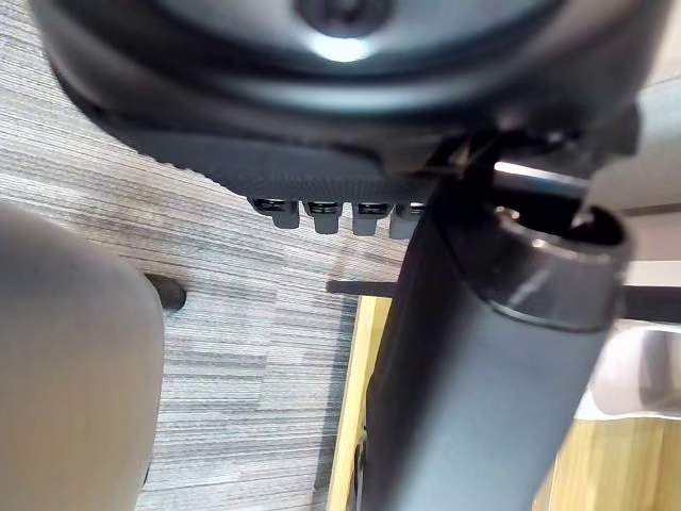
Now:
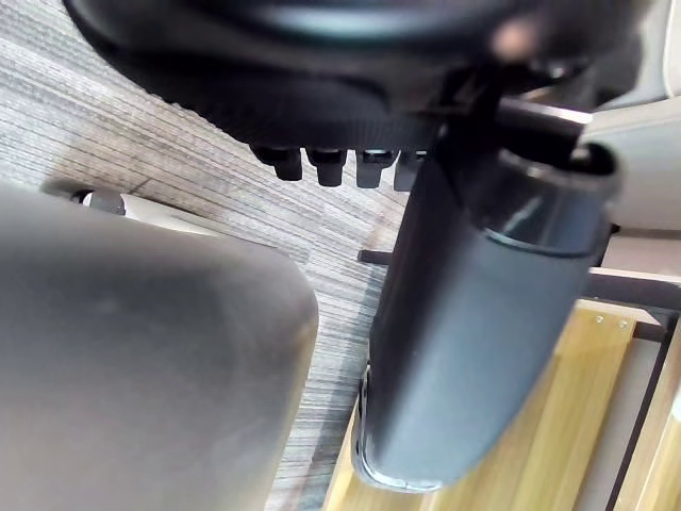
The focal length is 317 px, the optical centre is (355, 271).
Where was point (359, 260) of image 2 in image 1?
[328, 290]
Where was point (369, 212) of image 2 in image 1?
[331, 245]
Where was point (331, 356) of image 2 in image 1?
[316, 384]
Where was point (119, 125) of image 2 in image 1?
[89, 218]
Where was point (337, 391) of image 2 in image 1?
[329, 417]
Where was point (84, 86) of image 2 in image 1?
[57, 194]
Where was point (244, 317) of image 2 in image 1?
out of view
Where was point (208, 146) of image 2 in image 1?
[166, 219]
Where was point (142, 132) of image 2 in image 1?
[108, 220]
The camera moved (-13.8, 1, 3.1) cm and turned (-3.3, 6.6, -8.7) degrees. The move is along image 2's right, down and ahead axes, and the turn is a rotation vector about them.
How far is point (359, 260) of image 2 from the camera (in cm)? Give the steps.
In image 1: (328, 290)
Lens distortion: small
Without the rotation = (328, 290) rotated by (3.3, -6.6, 8.7) degrees = (290, 265)
Parallax in x = 290 − 359 = -69 px
Pixels from centre = 290 − 355 = -65 px
Depth = (focal length × move right − pixels from centre × move ahead) / parallax = (317 × (-13.8) − (-65) × 3.1) / (-69) = (-4374.6 − (-201.5)) / (-69) = -4173.1 / (-69) = 60.5 cm
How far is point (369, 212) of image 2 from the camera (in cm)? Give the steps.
In image 1: (331, 245)
Lens distortion: small
Without the rotation = (331, 245) rotated by (3.3, -6.6, 8.7) degrees = (299, 220)
Parallax in x = 299 − 369 = -70 px
Pixels from centre = 299 − 355 = -56 px
Depth = (focal length × move right − pixels from centre × move ahead) / parallax = (317 × (-13.8) − (-56) × 3.1) / (-70) = (-4374.6 − (-173.6)) / (-70) = -4201 / (-70) = 60.0 cm
